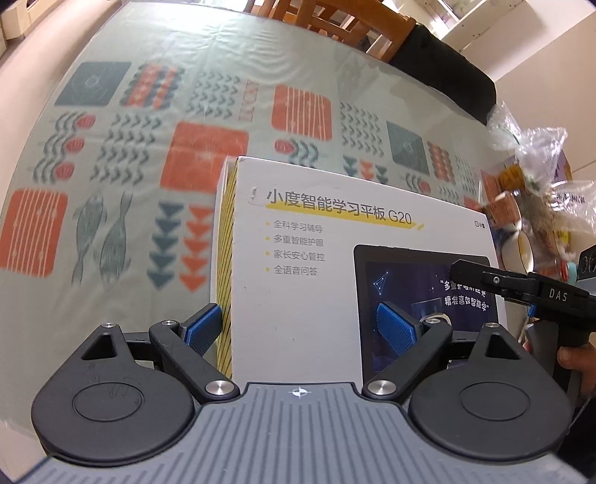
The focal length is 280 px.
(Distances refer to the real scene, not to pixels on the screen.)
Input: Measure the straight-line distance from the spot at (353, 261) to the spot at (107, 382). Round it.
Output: 13 centimetres
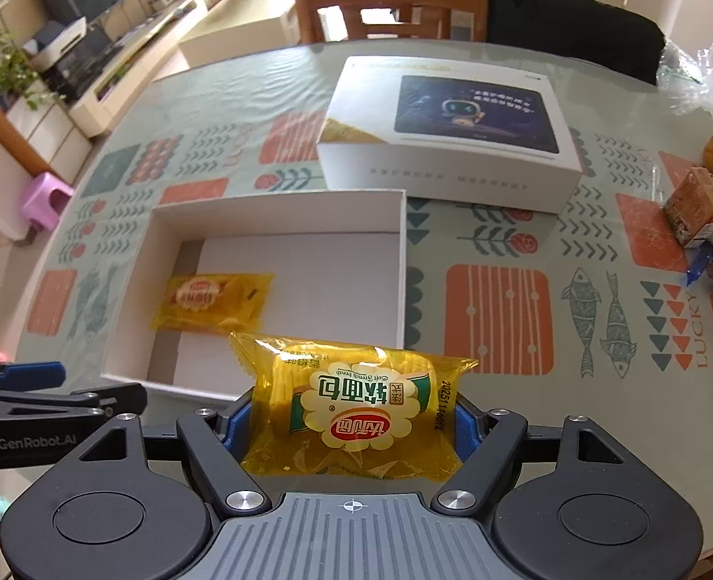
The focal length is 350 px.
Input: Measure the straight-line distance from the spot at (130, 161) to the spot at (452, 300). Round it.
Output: 52 centimetres
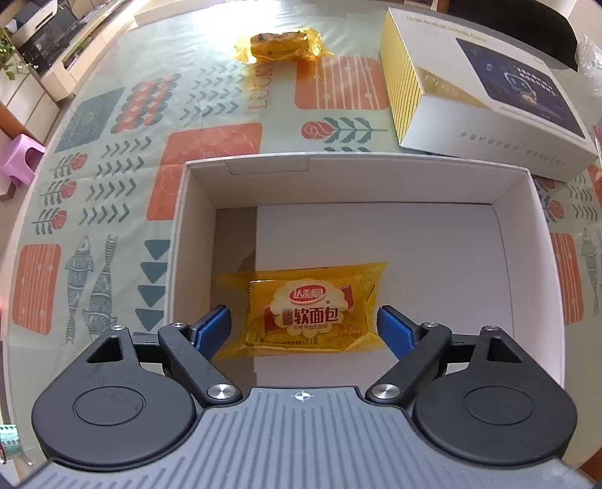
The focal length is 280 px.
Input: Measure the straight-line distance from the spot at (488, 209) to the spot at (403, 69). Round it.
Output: 15 centimetres
